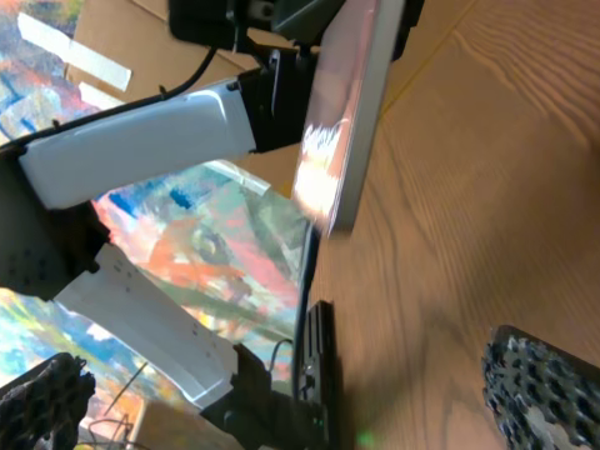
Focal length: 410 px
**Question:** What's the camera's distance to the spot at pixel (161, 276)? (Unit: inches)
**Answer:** 45.4 in

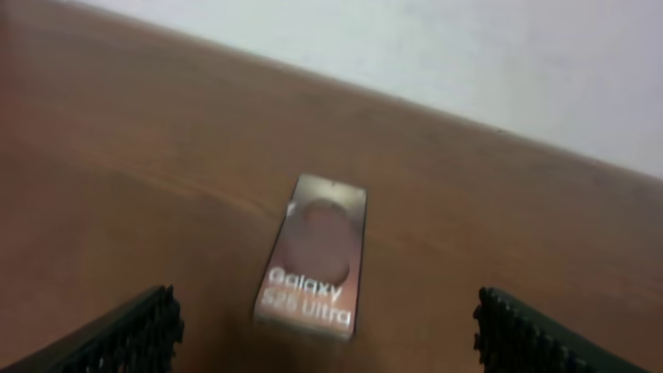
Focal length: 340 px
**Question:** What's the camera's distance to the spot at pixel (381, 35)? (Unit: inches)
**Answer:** 21.1 in

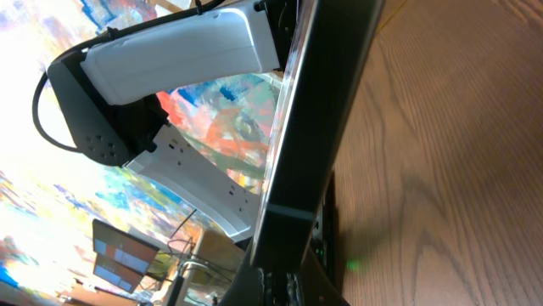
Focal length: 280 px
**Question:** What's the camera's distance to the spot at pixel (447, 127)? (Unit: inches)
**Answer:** 14.9 in

